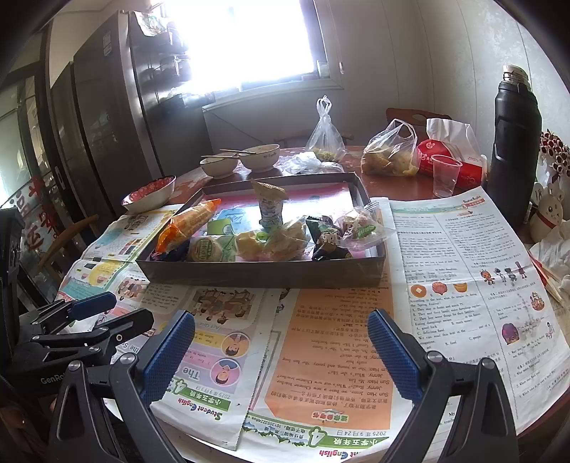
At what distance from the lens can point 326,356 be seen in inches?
6.39

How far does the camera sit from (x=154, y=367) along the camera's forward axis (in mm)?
65

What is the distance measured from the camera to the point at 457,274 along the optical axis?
7.69 inches

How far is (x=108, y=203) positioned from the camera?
99.9cm

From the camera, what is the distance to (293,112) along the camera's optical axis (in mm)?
1168

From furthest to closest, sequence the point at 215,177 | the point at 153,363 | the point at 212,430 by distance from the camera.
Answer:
1. the point at 215,177
2. the point at 212,430
3. the point at 153,363

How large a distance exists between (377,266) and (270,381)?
0.138 meters

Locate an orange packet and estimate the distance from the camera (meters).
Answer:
(189, 223), 0.235 meters

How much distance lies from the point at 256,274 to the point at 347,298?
94 mm

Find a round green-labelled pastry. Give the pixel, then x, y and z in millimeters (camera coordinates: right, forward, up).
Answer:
[207,249], at (-84, 235, -1)

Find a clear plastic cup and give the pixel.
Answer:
(443, 175)

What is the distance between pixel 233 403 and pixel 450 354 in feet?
0.613

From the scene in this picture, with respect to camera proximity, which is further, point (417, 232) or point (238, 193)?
point (238, 193)

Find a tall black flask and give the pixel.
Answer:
[513, 142]

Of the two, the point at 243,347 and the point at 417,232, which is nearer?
the point at 243,347

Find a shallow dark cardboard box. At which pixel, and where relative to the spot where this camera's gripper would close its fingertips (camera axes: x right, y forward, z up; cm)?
(264, 274), offset (-2.0, 8.8, 1.1)

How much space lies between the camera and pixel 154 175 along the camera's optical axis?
86.7 cm

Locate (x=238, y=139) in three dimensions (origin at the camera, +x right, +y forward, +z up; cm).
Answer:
(-29.8, 131.5, 73.3)

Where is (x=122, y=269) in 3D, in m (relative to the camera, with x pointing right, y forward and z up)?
(-0.279, 0.305, -0.034)

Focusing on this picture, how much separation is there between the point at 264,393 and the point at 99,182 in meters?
1.404

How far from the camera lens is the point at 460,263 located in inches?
8.13

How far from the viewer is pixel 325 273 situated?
20.4 cm
